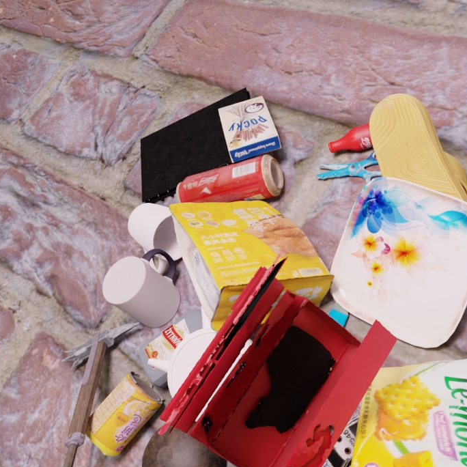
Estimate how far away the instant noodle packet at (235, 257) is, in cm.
87.7
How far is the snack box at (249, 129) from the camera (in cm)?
102.8
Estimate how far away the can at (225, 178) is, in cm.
100.7
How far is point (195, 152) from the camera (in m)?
1.116
